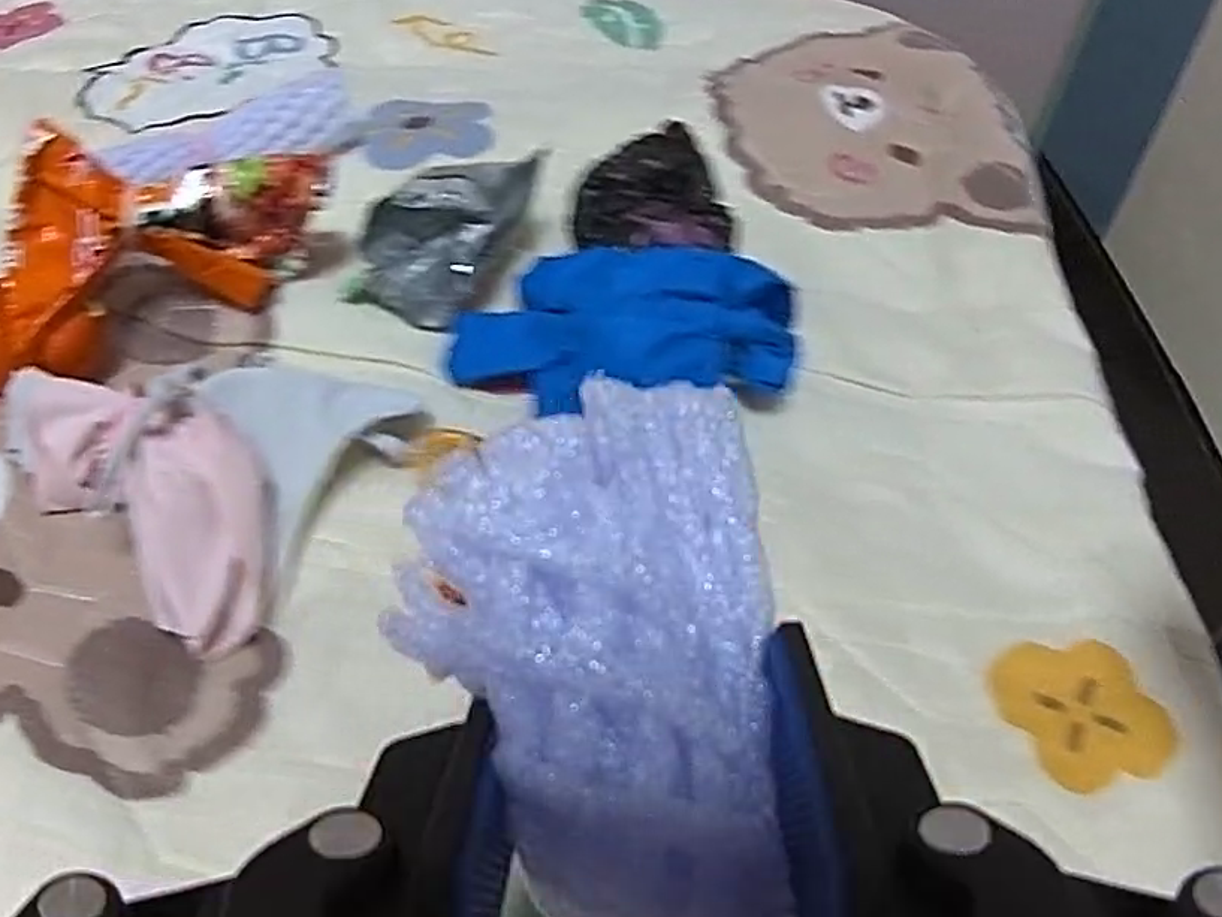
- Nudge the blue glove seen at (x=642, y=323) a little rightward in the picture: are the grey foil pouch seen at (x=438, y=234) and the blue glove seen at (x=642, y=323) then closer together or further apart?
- Further apart
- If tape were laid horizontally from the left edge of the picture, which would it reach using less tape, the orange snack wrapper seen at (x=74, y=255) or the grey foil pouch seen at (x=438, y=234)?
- The orange snack wrapper
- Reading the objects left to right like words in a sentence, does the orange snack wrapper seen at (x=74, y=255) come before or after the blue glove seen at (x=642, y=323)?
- Before
